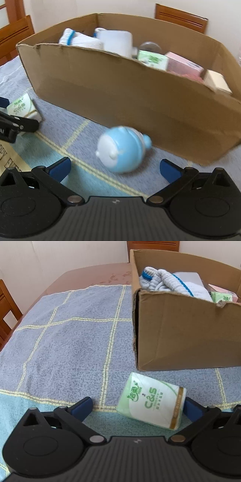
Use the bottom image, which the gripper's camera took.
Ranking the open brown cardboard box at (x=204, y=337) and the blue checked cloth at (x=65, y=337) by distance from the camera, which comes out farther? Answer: Farther: the blue checked cloth
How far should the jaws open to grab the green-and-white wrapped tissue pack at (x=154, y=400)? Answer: roughly 4.3 cm
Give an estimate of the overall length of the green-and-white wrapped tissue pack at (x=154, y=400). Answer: I'd put the green-and-white wrapped tissue pack at (x=154, y=400) at 6.2 cm.
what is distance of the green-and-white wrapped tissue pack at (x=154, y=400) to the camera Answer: The green-and-white wrapped tissue pack at (x=154, y=400) sits about 12.9 cm away.
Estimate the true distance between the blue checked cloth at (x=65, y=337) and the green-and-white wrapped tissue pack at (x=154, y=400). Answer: About 17.0 cm.
